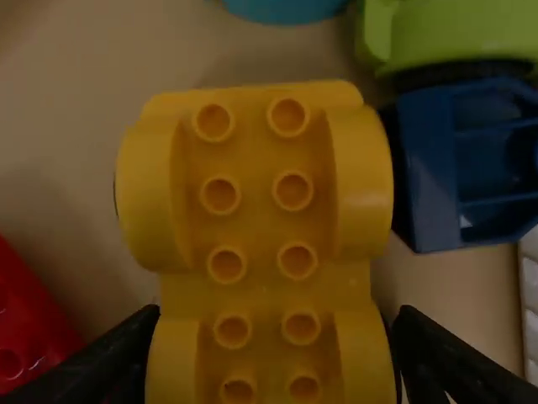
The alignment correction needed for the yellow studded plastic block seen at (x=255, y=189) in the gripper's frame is 0.2 inches to the left and 1.8 inches up.
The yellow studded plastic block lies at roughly 2.8 inches from the camera.
